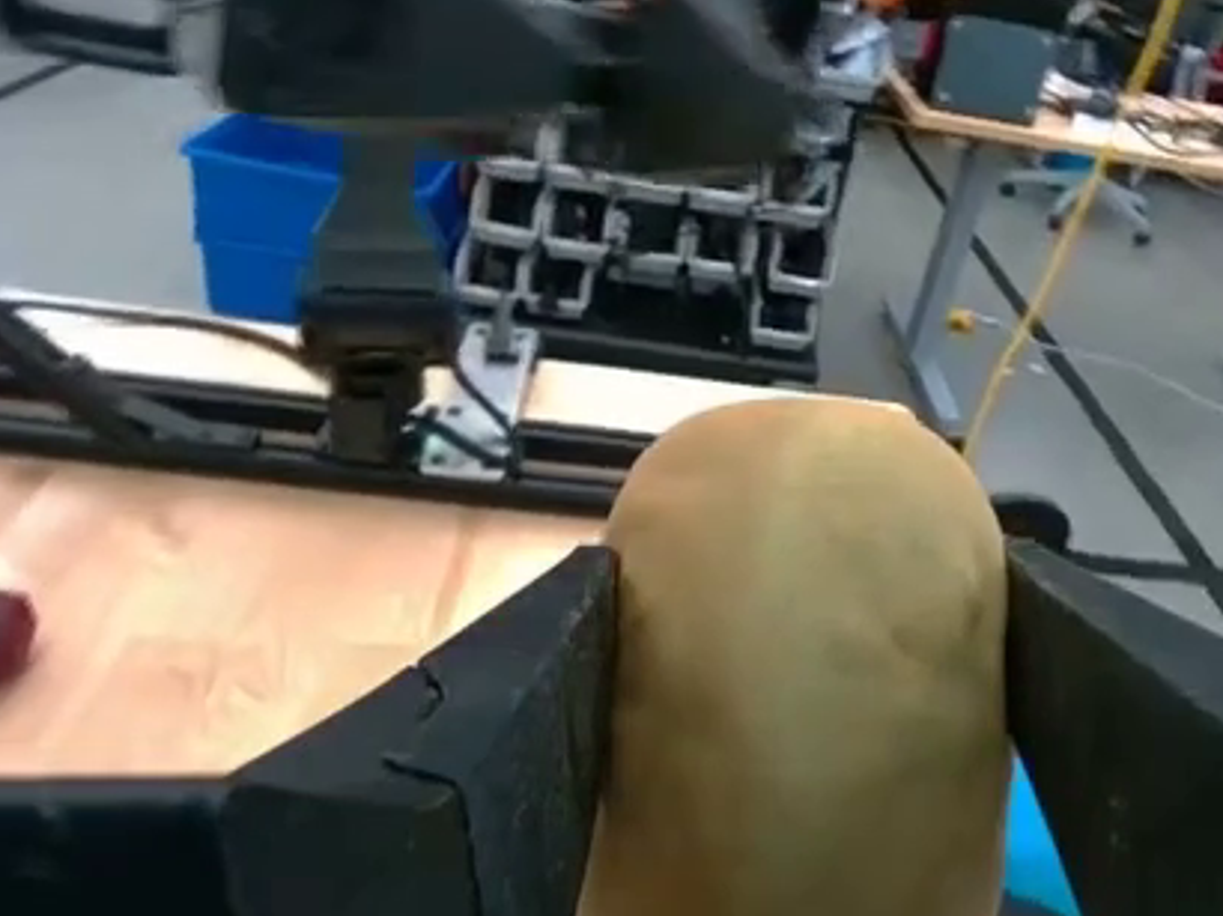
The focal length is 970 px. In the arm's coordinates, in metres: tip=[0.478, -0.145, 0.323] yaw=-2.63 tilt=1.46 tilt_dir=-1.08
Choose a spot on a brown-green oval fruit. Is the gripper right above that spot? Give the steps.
Brown-green oval fruit: pixel (806, 648)
Where the gripper would land: (801, 583)
Gap right in the picture ≈ -0.003 m
Gap up in the picture ≈ -0.019 m
Picture right, in the arm's axes = (cos(yaw), sin(yaw)) = (cos(-2.63), sin(-2.63)) = (-0.872, -0.490)
Picture up, in the arm's axes = (-sin(yaw), cos(yaw)) = (0.490, -0.872)
Move = gap right * picture right + gap up * picture up = -0.003 * (-0.872, -0.490) + (-0.019) * (0.490, -0.872) = (-0.007, 0.018) m
Target = tip + move = (0.478, -0.145) + (-0.007, 0.018) = (0.471, -0.127) m
Length of the move = sqrt((-0.007)^2 + 0.018^2) = 0.019 m
Lined up (within 0.02 m)? 0.019 < 0.02, so yes
